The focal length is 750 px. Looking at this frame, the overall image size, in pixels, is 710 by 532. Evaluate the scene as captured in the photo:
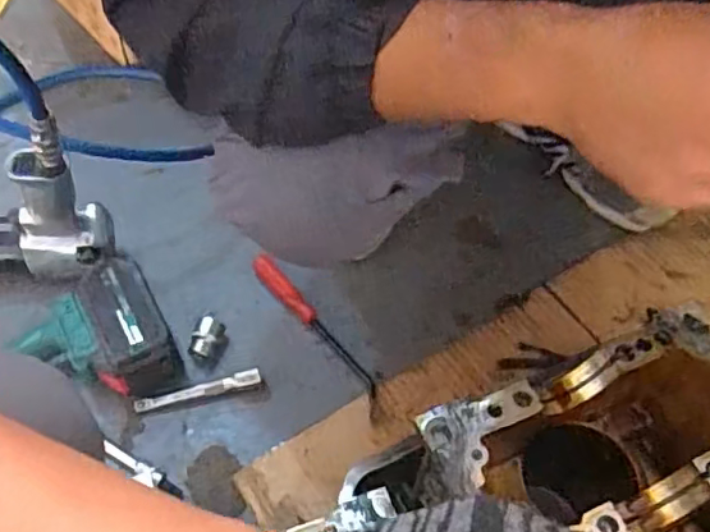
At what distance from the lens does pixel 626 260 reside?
33.30 inches

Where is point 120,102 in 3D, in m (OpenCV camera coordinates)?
(-0.288, -0.199, 0.926)

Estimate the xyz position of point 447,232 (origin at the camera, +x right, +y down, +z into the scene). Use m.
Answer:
(0.102, -0.036, 0.848)

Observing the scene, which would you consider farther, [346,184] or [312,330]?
[312,330]

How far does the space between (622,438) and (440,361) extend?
214mm

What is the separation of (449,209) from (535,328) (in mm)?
163

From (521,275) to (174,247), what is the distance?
0.385 meters

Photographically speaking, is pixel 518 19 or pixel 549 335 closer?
pixel 518 19

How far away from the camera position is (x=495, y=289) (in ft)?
2.725

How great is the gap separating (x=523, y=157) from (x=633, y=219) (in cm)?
14.0

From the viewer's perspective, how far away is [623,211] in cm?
86.4

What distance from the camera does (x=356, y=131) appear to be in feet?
1.478

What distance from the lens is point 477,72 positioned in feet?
1.308

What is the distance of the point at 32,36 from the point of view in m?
1.013

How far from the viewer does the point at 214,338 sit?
74.9 centimetres

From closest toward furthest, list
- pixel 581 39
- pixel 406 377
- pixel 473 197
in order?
pixel 581 39 → pixel 406 377 → pixel 473 197

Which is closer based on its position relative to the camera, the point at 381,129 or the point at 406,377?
the point at 381,129

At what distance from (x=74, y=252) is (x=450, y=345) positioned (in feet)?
1.293

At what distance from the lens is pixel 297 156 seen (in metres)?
0.459

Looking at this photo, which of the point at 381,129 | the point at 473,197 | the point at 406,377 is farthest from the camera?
the point at 473,197

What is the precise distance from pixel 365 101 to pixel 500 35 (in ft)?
0.272

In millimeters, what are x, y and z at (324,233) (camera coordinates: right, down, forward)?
(-21, -21, 504)

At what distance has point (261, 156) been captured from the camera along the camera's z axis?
46.1 cm
